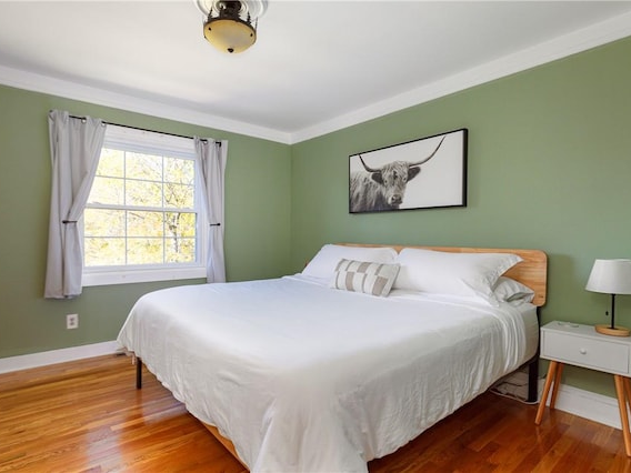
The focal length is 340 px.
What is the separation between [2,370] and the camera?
103 inches

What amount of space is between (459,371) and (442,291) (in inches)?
31.4

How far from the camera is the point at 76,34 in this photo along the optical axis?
215cm

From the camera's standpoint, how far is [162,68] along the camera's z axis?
2603 mm

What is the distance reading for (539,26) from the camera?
2156 mm

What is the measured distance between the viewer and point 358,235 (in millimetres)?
3623

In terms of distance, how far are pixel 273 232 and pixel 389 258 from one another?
5.94 ft

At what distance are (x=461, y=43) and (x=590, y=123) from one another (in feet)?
3.15

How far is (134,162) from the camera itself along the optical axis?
3304 mm

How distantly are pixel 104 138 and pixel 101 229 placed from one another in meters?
0.84

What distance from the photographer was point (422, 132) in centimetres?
306

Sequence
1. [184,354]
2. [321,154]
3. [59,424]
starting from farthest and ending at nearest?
1. [321,154]
2. [59,424]
3. [184,354]

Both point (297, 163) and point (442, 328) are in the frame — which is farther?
point (297, 163)

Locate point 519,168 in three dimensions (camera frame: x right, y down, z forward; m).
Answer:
(1.47, -0.49, 2.50)

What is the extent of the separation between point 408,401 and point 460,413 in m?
1.06

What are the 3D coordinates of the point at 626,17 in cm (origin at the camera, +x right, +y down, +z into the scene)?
(181, -128, 205)

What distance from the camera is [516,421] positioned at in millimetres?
2094

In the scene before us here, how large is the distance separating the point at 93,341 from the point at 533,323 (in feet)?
11.6

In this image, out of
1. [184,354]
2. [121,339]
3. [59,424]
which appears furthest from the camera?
[121,339]

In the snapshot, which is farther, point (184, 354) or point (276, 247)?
point (276, 247)

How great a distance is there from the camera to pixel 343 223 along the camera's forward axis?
12.4 ft

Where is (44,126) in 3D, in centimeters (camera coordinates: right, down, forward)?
(-228, -93, 277)
